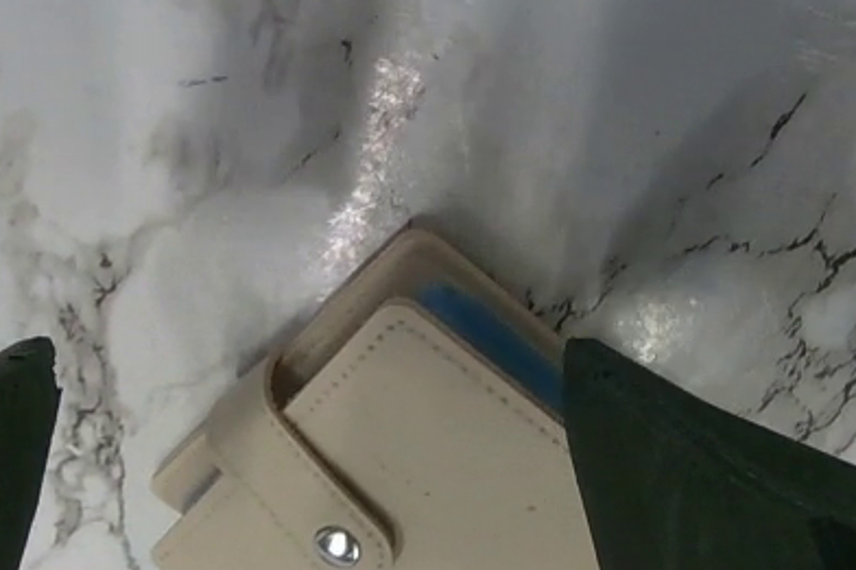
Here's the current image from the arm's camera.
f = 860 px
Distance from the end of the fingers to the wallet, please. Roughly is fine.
Roughly 4 cm.
